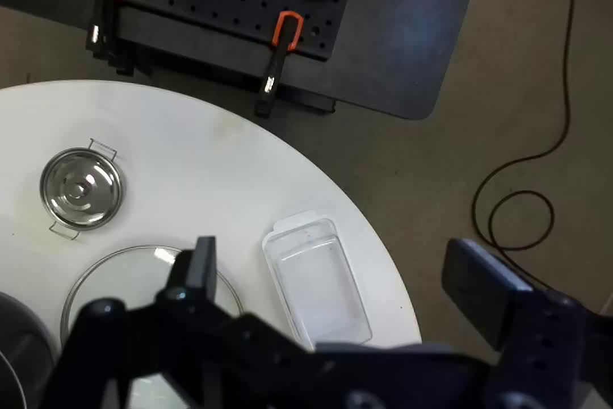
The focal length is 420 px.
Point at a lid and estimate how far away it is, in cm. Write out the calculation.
Position in the image: (80, 187)
Edges: (49, 163), (115, 213)
Span in the image = √((115 - 49)² + (213 - 163)²) = 83 px
Physical span ≈ 9.6 cm
Depth = focal length · physical span / span in the image = 420 · 9.6 / 83 = 48.6 cm
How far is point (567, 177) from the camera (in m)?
1.32
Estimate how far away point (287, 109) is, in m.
1.28
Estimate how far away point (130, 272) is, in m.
0.55
